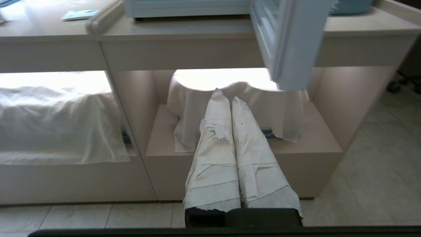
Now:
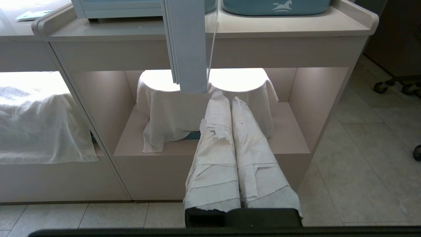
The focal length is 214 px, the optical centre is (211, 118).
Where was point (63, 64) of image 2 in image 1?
[110, 63]
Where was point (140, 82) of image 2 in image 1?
[174, 81]
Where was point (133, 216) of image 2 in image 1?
[159, 216]
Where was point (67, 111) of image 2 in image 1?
[101, 110]
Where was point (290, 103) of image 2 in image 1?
[315, 103]
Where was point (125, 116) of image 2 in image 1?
[153, 115]
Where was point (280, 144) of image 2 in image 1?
[309, 143]
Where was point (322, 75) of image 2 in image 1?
[358, 74]
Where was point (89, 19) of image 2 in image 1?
[136, 19]
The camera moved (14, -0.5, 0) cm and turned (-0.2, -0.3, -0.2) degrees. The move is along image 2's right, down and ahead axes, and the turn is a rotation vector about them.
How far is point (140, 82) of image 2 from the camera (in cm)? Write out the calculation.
Same point in image 1: (174, 81)
Lens distortion: small
With the camera's turn undone = (174, 81) rotated by (0.2, 0.3, 0.2) degrees = (175, 80)
Shift in x = 175 - 140 = 35 px
Pixels from centre = 175 - 211 = -36 px
Depth = (focal length × move right - pixels from centre × move ahead) / shift = (214 × 14 - (-36) × 0) / 35 = (2996 - 0) / 35 = 2996 / 35 = 85.6 cm
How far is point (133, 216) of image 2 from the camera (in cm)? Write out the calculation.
Same point in image 1: (159, 216)
Lens distortion: small
With the camera's turn undone = (159, 216) rotated by (0.2, 0.3, 0.2) degrees = (160, 215)
Shift in x = 160 - 133 = 27 px
Pixels from centre = 160 - 211 = -51 px
Depth = (focal length × move right - pixels from centre × move ahead) / shift = (214 × 14 - (-51) × 0) / 27 = (2996 - 0) / 27 = 2996 / 27 = 111.0 cm
